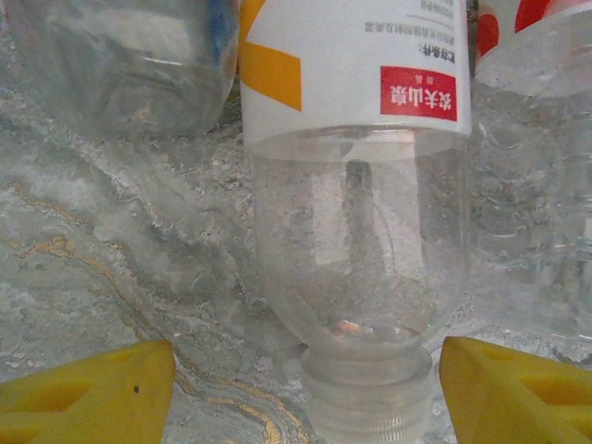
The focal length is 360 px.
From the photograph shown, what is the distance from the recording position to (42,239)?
115 millimetres

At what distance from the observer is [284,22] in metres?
0.082

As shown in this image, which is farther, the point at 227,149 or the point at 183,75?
the point at 227,149

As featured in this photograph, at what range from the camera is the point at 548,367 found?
7.1cm

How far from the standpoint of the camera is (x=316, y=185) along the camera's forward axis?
0.299ft

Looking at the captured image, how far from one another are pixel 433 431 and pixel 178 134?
162mm

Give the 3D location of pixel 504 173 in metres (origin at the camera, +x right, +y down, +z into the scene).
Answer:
(0.099, -0.024, 0.175)

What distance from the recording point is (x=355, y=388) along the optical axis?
3.93 inches

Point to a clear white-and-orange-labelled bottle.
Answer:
[356,231]

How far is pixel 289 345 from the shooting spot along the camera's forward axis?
0.140m

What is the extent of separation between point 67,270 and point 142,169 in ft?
0.134

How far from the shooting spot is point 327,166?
89 mm

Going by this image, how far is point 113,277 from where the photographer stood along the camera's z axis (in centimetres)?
12.1

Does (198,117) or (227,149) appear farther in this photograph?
(227,149)

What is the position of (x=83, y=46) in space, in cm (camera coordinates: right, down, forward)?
(-4.7, -3.8, 7.7)

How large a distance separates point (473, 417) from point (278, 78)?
0.284 ft
